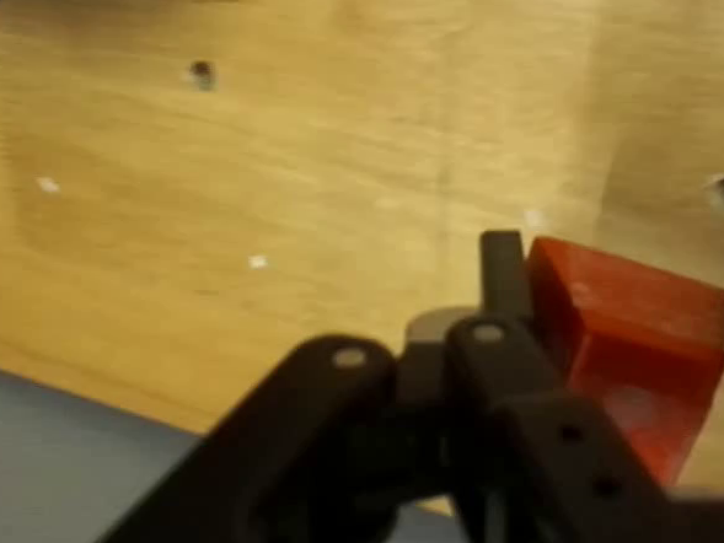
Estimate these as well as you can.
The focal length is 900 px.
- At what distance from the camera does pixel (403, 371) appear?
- around 124 mm
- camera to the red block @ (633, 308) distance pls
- around 148 mm
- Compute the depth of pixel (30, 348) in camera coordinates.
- around 384 mm
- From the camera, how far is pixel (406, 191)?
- around 270 mm
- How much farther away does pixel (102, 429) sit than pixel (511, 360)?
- around 266 mm
